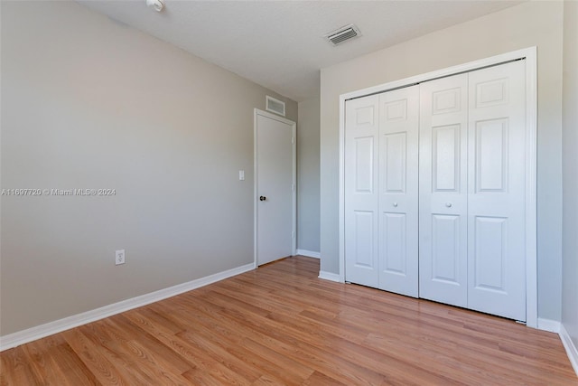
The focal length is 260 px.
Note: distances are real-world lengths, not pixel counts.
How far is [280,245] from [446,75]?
2825mm

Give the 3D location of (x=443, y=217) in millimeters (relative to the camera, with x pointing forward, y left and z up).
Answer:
(2303, -1350, -213)

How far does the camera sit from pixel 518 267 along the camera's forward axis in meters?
1.98

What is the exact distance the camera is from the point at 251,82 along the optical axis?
3428 millimetres

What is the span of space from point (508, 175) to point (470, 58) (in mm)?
999

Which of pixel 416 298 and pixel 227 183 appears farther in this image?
pixel 227 183

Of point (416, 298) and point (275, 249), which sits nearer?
point (416, 298)

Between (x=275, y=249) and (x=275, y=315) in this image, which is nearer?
(x=275, y=315)

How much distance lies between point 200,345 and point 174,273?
1.06 m

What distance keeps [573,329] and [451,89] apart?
184cm

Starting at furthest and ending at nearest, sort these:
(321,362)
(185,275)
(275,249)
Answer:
(275,249)
(185,275)
(321,362)

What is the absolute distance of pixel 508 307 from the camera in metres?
2.01

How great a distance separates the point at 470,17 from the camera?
2.13 m

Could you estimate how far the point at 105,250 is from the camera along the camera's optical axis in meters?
2.12

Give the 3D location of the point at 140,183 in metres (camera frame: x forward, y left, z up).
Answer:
(2.35, 1.32, 0.08)

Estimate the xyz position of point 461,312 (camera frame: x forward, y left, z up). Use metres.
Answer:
(2.15, -1.41, -0.97)

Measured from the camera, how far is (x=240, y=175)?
10.8 feet

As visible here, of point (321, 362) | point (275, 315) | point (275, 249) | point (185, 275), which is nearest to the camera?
point (321, 362)

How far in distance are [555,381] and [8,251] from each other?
3.25 m

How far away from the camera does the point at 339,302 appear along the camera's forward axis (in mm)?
2373

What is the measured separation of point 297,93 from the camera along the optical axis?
385 cm

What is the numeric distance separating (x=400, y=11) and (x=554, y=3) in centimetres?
101

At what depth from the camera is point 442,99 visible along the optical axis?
229 centimetres
